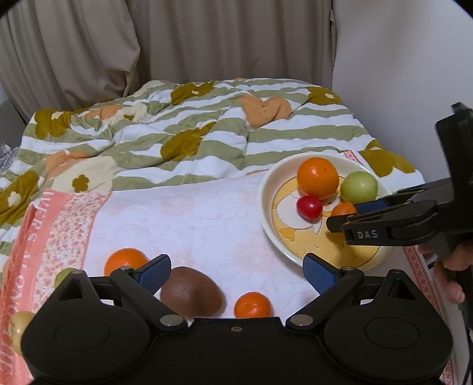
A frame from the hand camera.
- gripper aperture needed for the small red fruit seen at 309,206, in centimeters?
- roughly 3.1cm
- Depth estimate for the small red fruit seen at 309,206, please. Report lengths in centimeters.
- roughly 26.4cm
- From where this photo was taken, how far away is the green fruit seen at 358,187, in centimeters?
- roughly 25.4cm
